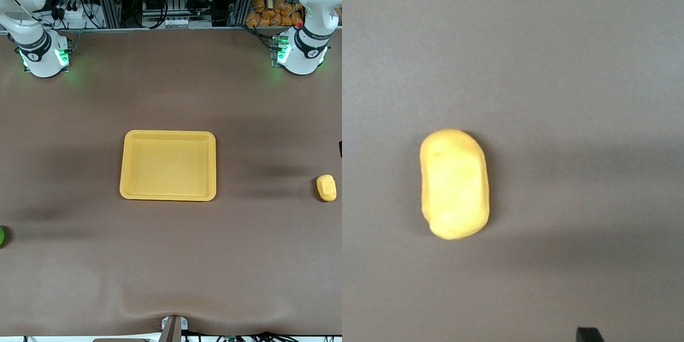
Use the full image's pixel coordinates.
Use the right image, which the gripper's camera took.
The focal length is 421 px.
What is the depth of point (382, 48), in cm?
36.1
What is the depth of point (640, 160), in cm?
37.0
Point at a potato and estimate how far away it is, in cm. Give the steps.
Pixel: (453, 184)
Endpoints: (452, 129), (457, 239)
Size in pixels = √((457 - 452)² + (239 - 129)²) = 110 px
Physical size ≈ 8.9 cm
Distance from the camera = focal length × physical size / size in pixels = 421 × 8.9 / 110 = 34.1 cm
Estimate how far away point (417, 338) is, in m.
0.405
